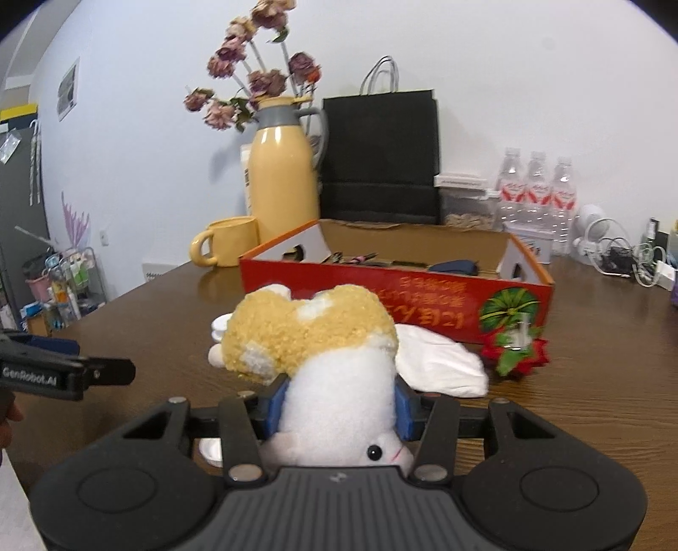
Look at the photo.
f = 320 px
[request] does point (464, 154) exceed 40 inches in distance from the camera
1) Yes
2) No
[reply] 2
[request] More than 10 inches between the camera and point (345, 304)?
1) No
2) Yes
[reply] 1
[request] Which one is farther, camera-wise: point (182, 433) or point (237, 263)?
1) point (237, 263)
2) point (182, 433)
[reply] 1
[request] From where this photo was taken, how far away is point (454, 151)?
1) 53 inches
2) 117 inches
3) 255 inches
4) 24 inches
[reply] 4
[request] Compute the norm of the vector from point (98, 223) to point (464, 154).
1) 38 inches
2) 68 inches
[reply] 2
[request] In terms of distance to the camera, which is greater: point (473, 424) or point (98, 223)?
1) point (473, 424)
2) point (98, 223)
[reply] 2
